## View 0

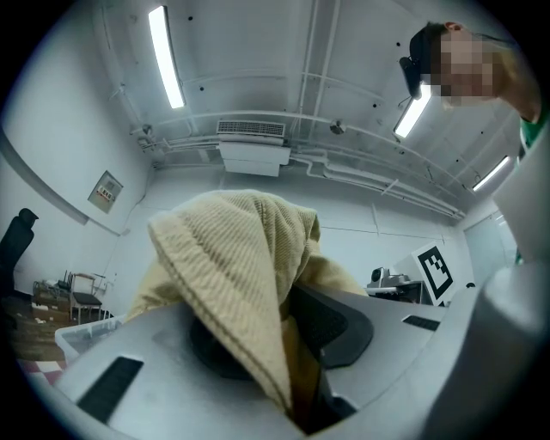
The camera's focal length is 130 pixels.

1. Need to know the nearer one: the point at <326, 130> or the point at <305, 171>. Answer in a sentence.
The point at <326, 130> is nearer.
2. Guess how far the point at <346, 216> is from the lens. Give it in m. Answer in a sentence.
That's 1.91 m.
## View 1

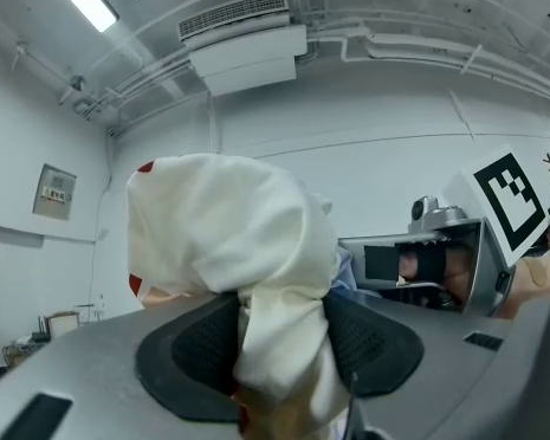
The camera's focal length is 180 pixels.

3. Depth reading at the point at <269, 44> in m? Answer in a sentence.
It's 1.01 m away.
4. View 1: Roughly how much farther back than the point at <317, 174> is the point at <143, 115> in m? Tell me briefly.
Just about 0.40 m.
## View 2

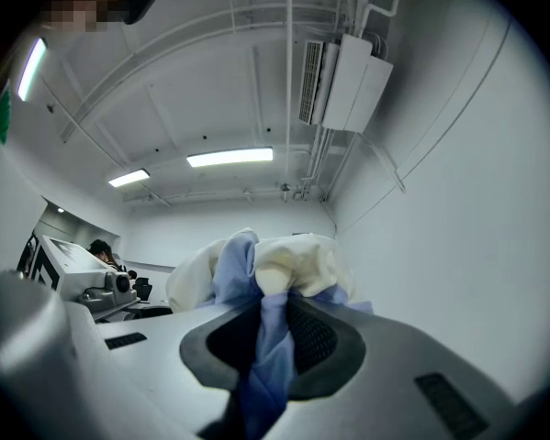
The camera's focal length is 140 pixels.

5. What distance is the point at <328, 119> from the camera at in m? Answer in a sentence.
It's about 1.26 m away.
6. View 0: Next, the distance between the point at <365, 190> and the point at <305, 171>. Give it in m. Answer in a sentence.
It comes to 1.24 m.
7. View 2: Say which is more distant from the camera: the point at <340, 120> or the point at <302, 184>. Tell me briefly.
The point at <302, 184>, I'd say.
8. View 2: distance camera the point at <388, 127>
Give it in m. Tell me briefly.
Looks like 1.11 m.
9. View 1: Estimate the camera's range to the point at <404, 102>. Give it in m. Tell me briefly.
Around 1.31 m.
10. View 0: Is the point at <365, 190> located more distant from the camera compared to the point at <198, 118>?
yes
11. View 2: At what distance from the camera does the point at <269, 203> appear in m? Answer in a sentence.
Its depth is about 3.01 m.
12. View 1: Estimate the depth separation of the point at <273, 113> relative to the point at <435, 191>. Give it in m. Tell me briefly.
0.40 m farther.
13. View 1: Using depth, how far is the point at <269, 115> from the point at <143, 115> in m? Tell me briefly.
About 1.69 m apart.
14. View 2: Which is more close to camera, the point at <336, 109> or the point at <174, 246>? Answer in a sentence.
The closer one is the point at <336, 109>.
